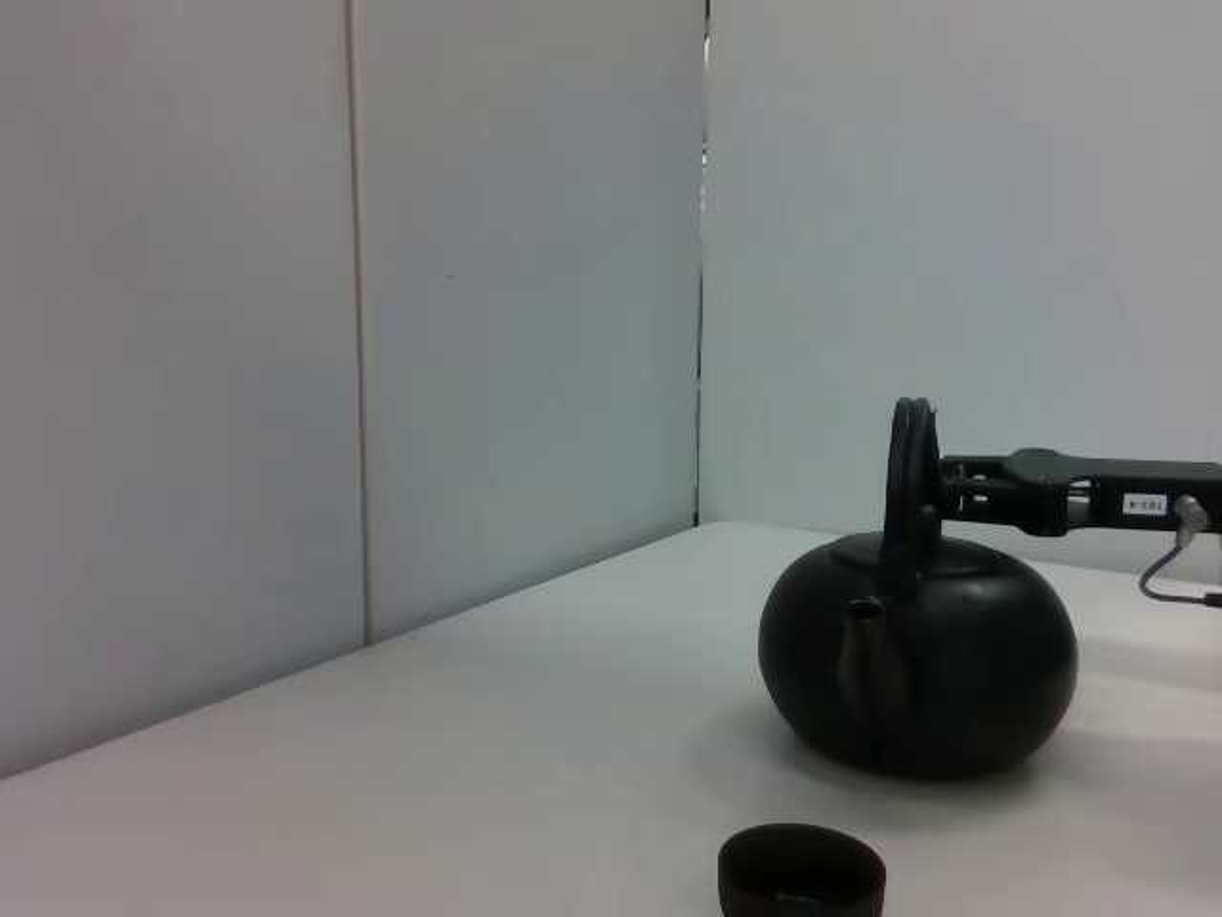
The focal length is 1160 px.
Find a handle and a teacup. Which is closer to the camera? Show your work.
Handle: at (911, 469), depth ≈ 47.7 cm
Teacup: at (802, 881), depth ≈ 37.9 cm
Compare the depths: 37.9 < 47.7
Closer to the camera: teacup
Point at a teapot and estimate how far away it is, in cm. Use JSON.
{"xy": [917, 656], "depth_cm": 46.1}
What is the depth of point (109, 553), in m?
0.53
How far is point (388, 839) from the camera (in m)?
0.44
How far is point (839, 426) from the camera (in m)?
0.94
